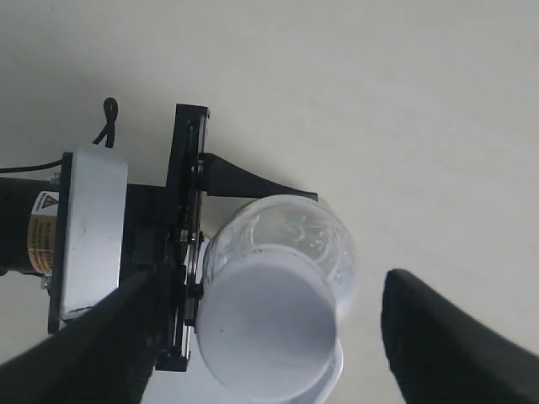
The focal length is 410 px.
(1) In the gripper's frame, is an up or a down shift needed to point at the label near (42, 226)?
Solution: down
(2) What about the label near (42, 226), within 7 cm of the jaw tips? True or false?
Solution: false
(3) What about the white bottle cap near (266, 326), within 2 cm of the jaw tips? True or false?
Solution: true
